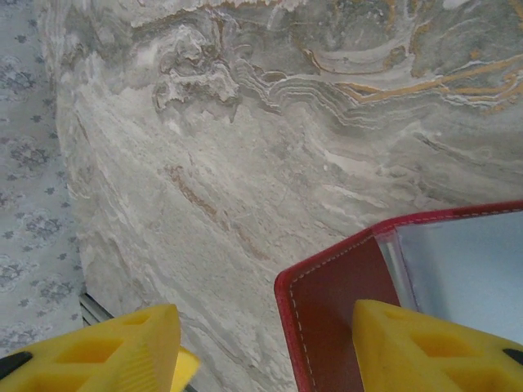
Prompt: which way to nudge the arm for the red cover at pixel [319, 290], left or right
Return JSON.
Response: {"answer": "right"}

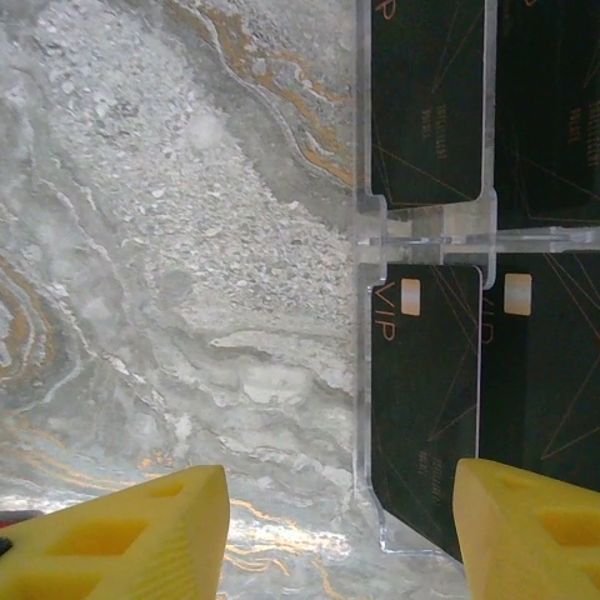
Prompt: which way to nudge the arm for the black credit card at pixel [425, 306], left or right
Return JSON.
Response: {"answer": "right"}

